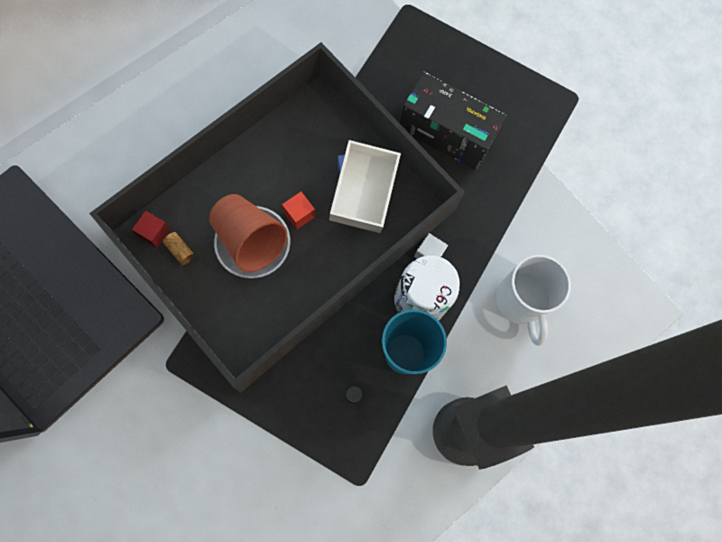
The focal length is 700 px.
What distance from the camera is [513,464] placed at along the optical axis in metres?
0.934

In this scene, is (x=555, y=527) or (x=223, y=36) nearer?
(x=223, y=36)

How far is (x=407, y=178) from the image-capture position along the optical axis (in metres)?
1.028

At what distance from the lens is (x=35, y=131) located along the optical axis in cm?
106.4

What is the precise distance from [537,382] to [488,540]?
0.918 metres

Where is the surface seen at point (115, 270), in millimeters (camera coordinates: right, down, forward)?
(-338, -1, 963)

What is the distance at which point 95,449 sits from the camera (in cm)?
91.2

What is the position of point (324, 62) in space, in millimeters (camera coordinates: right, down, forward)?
(-53, -304, 1021)

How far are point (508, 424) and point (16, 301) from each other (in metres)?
0.676

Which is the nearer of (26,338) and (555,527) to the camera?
(26,338)

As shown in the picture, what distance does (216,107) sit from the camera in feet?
3.433

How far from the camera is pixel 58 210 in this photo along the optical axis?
0.981 m

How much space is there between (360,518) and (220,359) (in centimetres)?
27.8

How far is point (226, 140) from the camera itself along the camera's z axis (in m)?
1.013

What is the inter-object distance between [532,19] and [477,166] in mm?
1296

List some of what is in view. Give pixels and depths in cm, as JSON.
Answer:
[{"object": "tray", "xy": [365, 186], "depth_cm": 98.4}, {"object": "cap", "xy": [354, 395], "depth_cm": 92.4}, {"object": "box", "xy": [450, 120], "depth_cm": 97.7}, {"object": "block", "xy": [151, 228], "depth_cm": 95.5}]

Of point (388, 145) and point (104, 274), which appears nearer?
point (104, 274)

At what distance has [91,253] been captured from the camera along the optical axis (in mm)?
967
